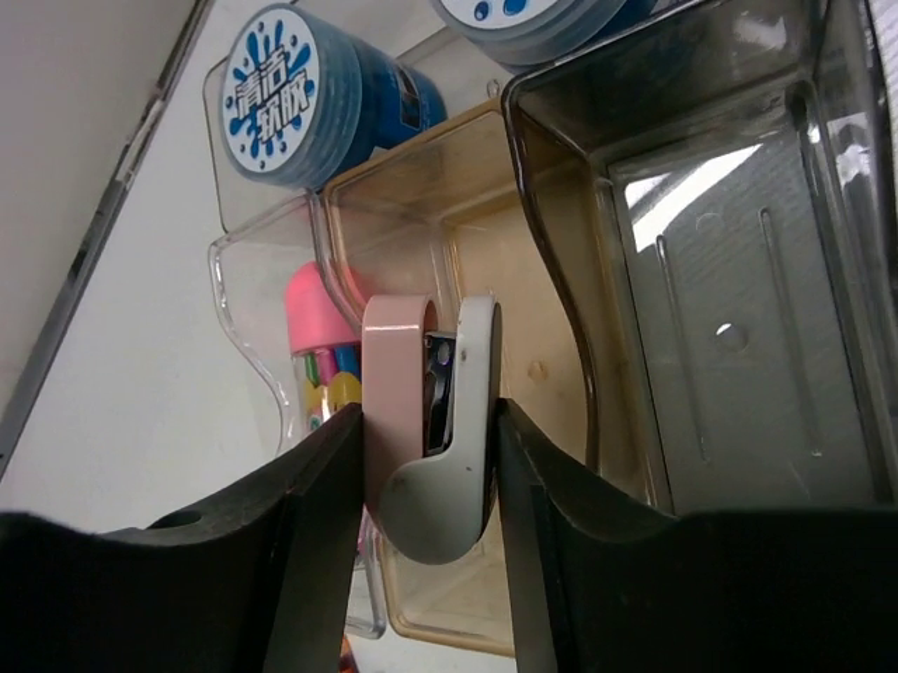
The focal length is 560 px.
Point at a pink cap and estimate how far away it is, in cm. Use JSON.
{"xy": [316, 323], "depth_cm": 23.7}
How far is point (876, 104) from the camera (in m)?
0.110
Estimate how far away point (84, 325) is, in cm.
47.7
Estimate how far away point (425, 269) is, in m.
0.248
